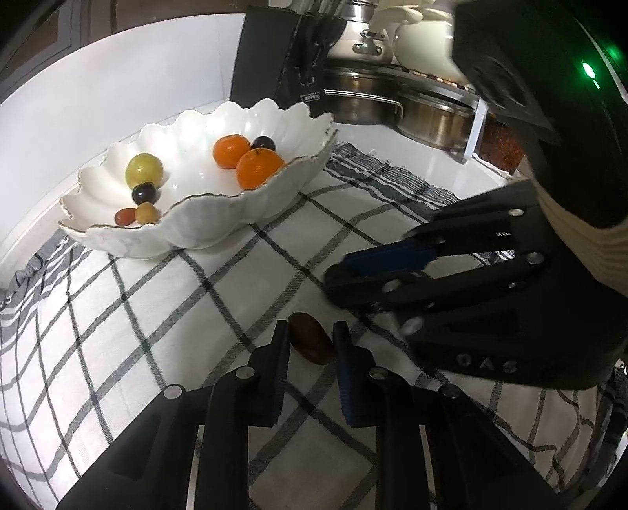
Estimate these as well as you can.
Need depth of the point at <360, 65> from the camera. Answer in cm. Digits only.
30.0
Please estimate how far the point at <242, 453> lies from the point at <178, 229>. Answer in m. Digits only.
0.113
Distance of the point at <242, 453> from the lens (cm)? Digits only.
4.8
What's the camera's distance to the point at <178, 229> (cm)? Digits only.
11.8
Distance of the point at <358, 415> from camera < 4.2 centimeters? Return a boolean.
False
